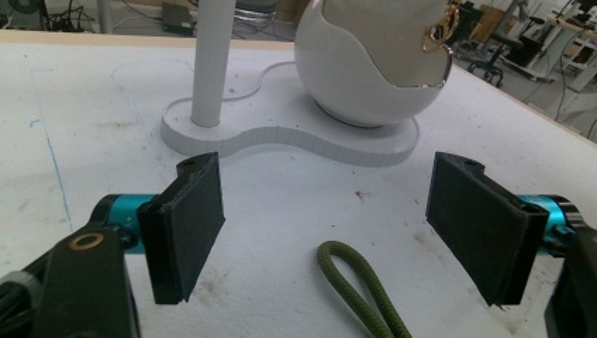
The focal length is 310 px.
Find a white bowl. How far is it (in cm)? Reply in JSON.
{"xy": [365, 85], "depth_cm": 22.7}
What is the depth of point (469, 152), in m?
0.343
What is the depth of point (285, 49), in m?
0.422
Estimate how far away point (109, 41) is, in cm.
29.9
